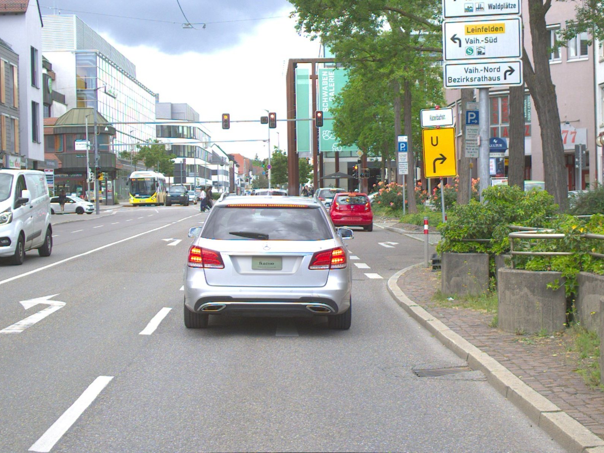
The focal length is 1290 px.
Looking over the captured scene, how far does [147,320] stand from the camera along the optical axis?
14893 millimetres

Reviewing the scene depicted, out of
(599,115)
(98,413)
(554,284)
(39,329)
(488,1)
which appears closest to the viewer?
(98,413)

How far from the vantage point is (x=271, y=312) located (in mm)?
12919

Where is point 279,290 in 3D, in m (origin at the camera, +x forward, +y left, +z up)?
(13.01, 0.22, -0.64)

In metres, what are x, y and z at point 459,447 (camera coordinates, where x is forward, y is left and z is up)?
(7.78, -0.95, -1.32)

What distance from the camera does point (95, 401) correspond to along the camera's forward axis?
9.34 m

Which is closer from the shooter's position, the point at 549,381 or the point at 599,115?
the point at 549,381

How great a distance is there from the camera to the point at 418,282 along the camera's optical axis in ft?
68.7

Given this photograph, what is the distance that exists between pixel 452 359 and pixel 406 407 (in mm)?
2703

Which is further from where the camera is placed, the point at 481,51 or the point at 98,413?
the point at 481,51

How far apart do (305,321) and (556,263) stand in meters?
2.56

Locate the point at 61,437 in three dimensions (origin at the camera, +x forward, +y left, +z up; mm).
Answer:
(7979, 1482, -1293)

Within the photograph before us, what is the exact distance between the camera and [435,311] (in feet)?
51.9

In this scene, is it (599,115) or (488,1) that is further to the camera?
(599,115)

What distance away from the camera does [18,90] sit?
67.2 metres

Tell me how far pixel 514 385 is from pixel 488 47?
52.1 feet

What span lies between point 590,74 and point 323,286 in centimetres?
6409

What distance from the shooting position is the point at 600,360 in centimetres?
1073

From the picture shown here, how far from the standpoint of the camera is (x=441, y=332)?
45.4ft

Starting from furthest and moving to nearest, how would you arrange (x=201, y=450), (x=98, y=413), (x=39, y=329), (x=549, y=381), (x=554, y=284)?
(x=39, y=329) → (x=554, y=284) → (x=549, y=381) → (x=98, y=413) → (x=201, y=450)

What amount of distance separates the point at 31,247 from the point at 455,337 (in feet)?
48.0

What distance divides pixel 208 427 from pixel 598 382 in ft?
9.67

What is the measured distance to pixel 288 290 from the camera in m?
13.0
